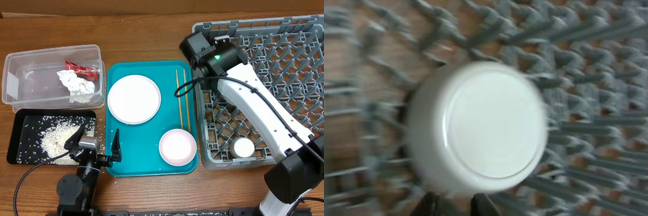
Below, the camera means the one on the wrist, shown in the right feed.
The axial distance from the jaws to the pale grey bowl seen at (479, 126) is 10.6 centimeters.
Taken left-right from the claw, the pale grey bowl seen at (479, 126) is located 1.7 centimeters to the right.
